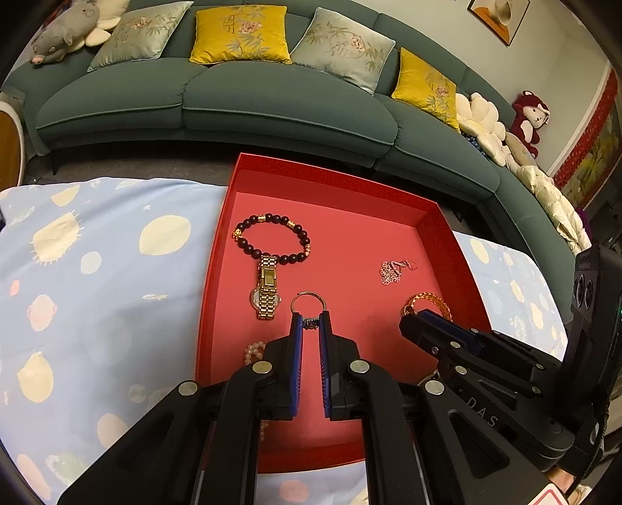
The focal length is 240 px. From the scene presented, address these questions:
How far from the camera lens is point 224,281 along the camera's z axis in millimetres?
179

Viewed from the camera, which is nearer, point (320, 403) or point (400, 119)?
point (320, 403)

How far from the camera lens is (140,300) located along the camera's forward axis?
148mm

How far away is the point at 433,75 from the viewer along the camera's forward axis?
0.86m

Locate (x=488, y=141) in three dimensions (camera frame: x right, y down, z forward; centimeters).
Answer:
(98.2, -67.2, 95.6)

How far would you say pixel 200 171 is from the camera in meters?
0.81

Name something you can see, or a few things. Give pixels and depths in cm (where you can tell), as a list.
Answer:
- green sofa [233,105]: 55.1 cm
- silver ring [308,301]
- red tray [328,175]: 23.4 cm
- gold watch [266,289]: 17.8 cm
- gold cuff bangle [427,303]
- pearl bracelet [254,349]

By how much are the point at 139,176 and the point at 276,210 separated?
0.82m

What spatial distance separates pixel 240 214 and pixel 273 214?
0.03 meters

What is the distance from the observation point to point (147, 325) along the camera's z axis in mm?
140

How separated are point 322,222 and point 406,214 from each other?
114mm

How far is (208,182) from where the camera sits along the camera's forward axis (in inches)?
31.02

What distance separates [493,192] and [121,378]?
1385 mm

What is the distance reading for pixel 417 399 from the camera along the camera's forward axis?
64 mm

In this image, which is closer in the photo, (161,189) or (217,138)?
(161,189)

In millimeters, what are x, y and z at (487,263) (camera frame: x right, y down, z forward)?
(296, 5, 330)

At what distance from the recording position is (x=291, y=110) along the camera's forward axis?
23.54 inches
